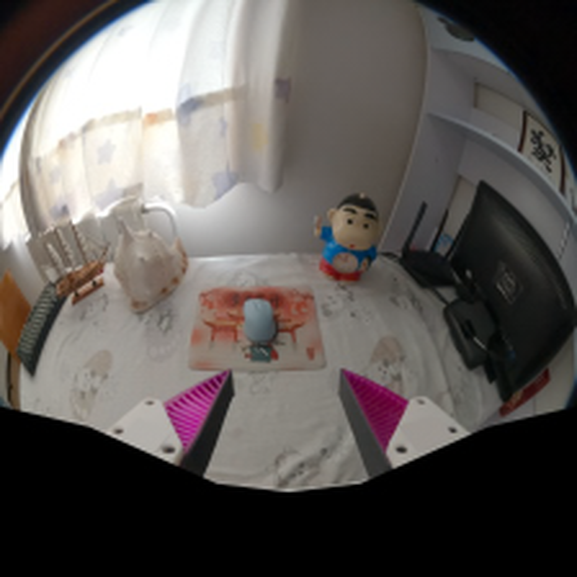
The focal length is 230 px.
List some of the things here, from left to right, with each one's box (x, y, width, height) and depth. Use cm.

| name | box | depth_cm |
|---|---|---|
| red mouse pad | [188, 286, 137, 85] | 42.0 |
| light blue computer mouse | [245, 299, 33, 44] | 41.6 |
| cartoon boy figurine | [314, 193, 70, 88] | 44.8 |
| black router | [399, 201, 57, 87] | 62.1 |

